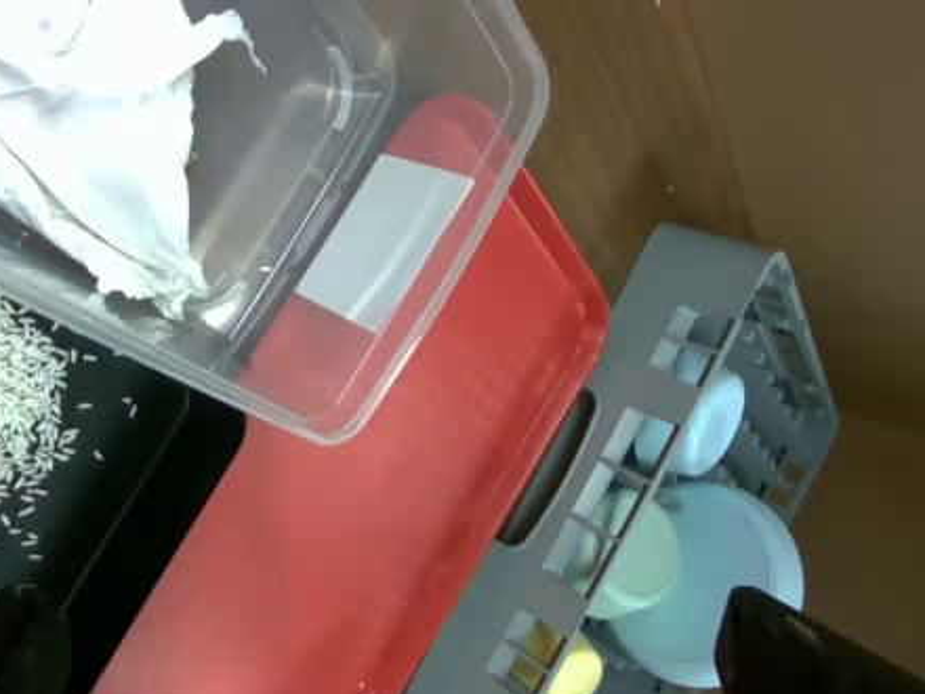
Q: sideways offset the red tray at pixel x=310, y=589 vs gripper
A: 2.1 inches to the left B: 2.1 inches to the right
A: A
Q: What's the approach-axis offset to the red tray at pixel x=310, y=589 from the fingertips?
A: 10.7 inches B: 2.9 inches C: 5.5 inches
A: A
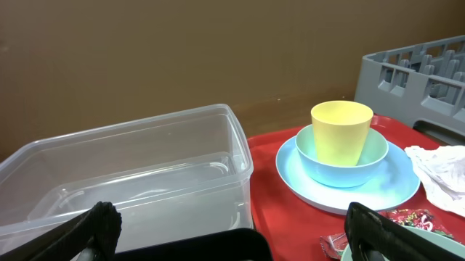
Q: sideways offset the napkin at pixel x=438, y=163 vs gripper
A: 10.1 inches to the right B: 10.1 inches to the left
A: A
Q: What's the approach-axis offset to the small red printed wrapper at pixel x=418, y=218 from the fingertips?
A: 1.1 inches B: 2.3 inches C: 4.7 inches
A: C
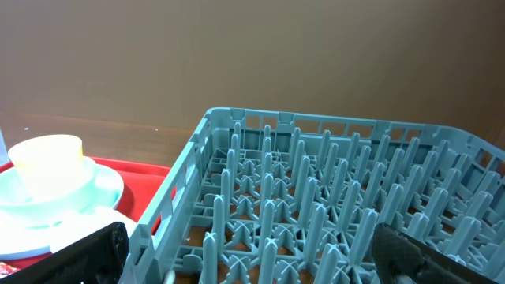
Q: sideways offset the red tray at pixel x=143, y=176 vs gripper
A: 7.3 inches to the left B: 7.3 inches to the right
A: A
Q: What's the approach-axis offset to the red tray at pixel x=143, y=176 from the fingertips?
A: 11.9 inches B: 6.0 inches
A: A
